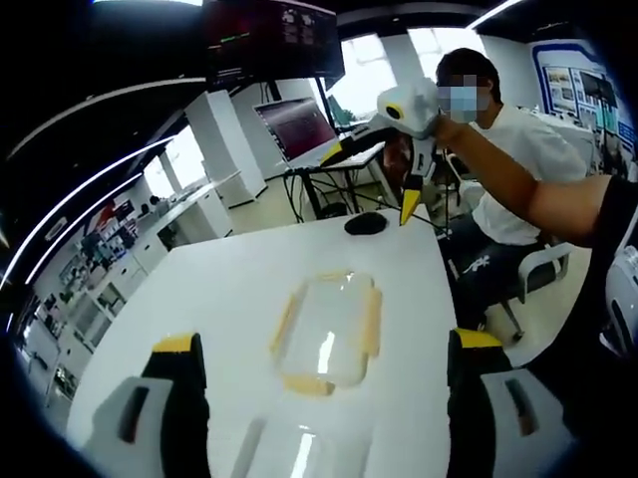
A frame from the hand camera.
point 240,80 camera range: 44.3 centimetres
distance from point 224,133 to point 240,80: 371.4 centimetres
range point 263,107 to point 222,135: 358.9 centimetres
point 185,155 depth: 443.2 centimetres
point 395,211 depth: 52.1 centimetres
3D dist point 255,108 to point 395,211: 52.3 centimetres
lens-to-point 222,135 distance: 332.4 centimetres
